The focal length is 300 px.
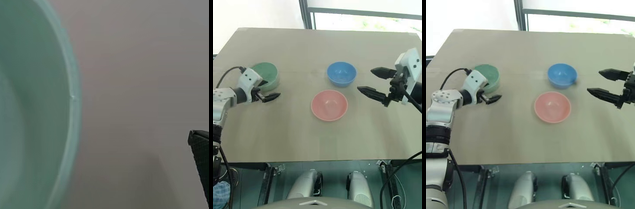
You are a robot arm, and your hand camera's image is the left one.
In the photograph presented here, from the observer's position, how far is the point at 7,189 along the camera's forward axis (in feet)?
0.397

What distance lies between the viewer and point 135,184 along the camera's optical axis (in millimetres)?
120

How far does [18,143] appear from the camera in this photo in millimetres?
129

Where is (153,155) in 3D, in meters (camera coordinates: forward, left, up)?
(0.126, -0.019, -0.021)

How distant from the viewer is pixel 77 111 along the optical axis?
0.280 ft

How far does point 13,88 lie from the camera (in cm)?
13.4

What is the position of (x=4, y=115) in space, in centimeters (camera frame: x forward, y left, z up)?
(13.5, 4.6, -0.5)

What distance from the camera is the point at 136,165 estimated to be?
124 mm

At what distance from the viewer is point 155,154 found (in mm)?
126

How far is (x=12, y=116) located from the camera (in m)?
0.134

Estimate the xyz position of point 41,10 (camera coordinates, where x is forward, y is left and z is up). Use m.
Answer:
(0.096, 0.020, 0.030)

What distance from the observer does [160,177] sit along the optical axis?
0.396 ft

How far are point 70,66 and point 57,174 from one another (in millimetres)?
32
